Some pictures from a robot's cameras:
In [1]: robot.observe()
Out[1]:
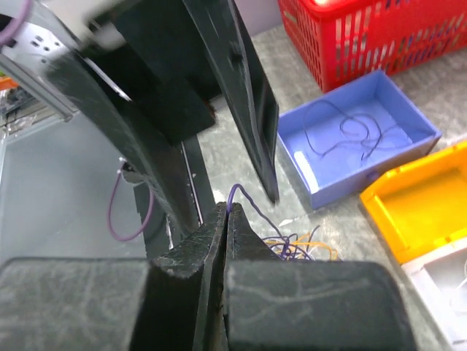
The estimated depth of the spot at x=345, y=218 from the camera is 49 cm.
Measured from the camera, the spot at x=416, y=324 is 40 cm away.
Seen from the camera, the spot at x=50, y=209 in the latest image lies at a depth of 66 cm.
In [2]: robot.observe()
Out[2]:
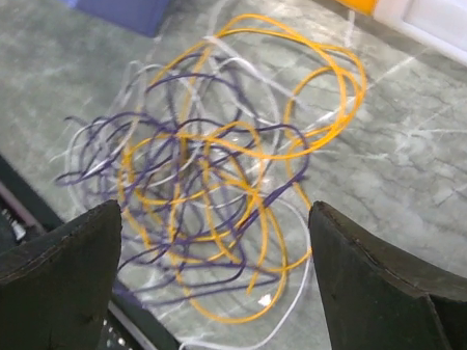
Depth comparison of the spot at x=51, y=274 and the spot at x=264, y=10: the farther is the spot at x=264, y=10.
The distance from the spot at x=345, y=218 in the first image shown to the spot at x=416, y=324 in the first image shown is 18 cm.
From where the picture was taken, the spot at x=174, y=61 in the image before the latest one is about 17 cm away.
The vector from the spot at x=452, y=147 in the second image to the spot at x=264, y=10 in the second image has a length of 14 cm.
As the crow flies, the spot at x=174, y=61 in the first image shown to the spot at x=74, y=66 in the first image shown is 5 cm.
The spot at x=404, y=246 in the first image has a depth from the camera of 41 cm.
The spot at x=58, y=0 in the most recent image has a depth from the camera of 33 cm.
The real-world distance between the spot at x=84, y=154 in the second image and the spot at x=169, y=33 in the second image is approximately 12 cm.
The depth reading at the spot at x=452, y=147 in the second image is 22 cm.
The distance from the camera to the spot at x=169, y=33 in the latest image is 29 cm.
